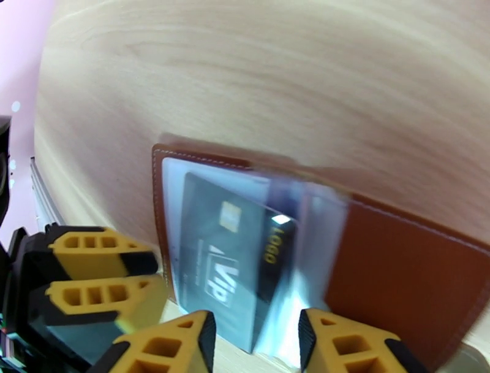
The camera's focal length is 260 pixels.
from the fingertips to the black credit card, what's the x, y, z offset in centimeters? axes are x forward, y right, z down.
(0.8, -0.9, -3.0)
